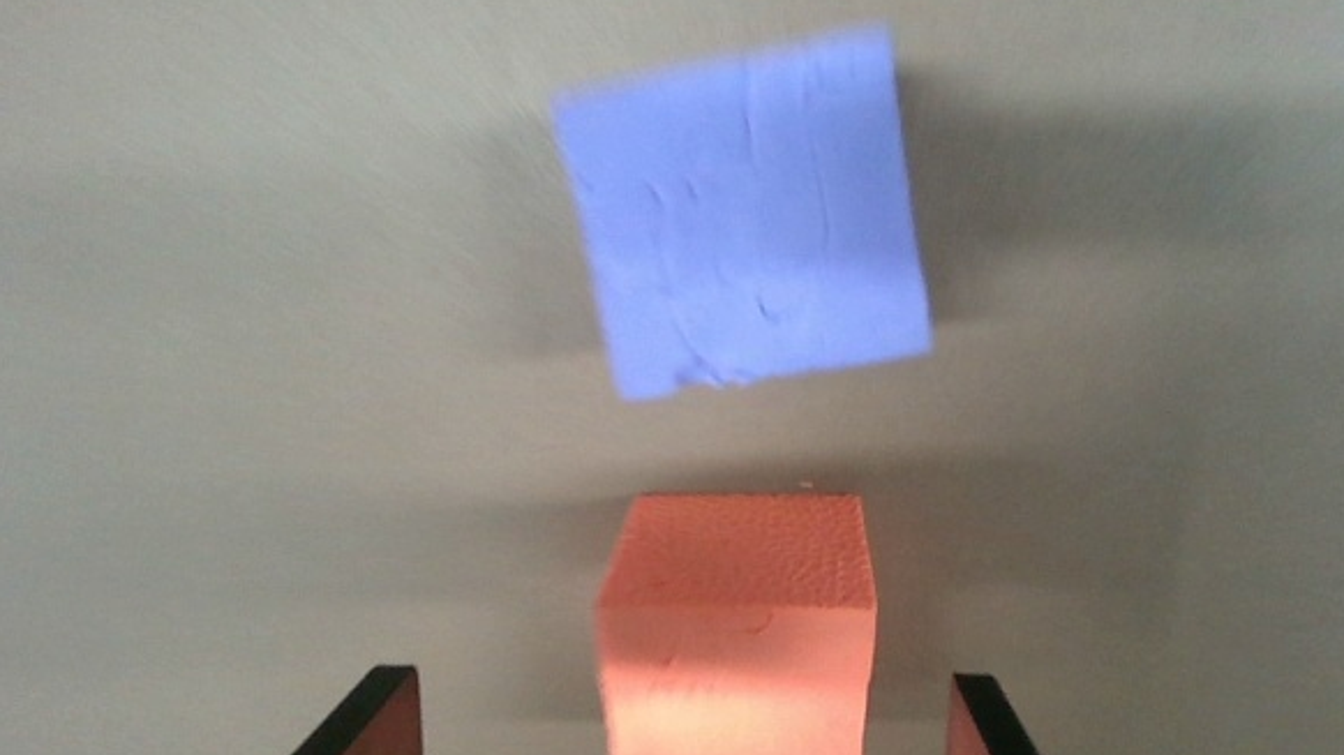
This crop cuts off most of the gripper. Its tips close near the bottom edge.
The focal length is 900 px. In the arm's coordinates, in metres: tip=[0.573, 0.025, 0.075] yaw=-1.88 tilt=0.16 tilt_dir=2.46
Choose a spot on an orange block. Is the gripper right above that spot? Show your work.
Orange block: at (737, 608)
Where the gripper would land: (698, 659)
Gap right in the picture ≈ 0.009 m
Gap up in the picture ≈ 0.012 m
Picture right, in the arm's axes = (cos(yaw), sin(yaw)) = (cos(-1.88), sin(-1.88)) = (-0.304, -0.953)
Picture up, in the arm's axes = (-sin(yaw), cos(yaw)) = (0.953, -0.304)
Move = gap right × picture right + gap up × picture up = 0.009 × (-0.304, -0.953) + 0.012 × (0.953, -0.304) = (0.009, -0.012) m
Target = tip + move = (0.573, 0.025) + (0.009, -0.012) = (0.582, 0.013) m
Distance to move = √(0.009² + (-0.012)²) = 0.015 m
Lined up (within 0.02 m)? 0.015 < 0.02, so yes
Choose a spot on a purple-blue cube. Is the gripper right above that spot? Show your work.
Purple-blue cube: at (742, 181)
Where the gripper would land: (698, 659)
Gap right in the picture ≈ 0.012 m
Gap up in the picture ≈ 0.097 m
Picture right, in the arm's axes = (cos(yaw), sin(yaw)) = (cos(-1.88), sin(-1.88)) = (-0.304, -0.953)
Picture up, in the arm's axes = (-sin(yaw), cos(yaw)) = (0.953, -0.304)
Move = gap right × picture right + gap up × picture up = 0.012 × (-0.304, -0.953) + 0.097 × (0.953, -0.304) = (0.089, -0.041) m
Target = tip + move = (0.573, 0.025) + (0.089, -0.041) = (0.662, -0.016) m
Distance to move = √(0.089² + (-0.041)²) = 0.098 m
Lined up (within 0.02 m)? 0.098 ≥ 0.02, so no
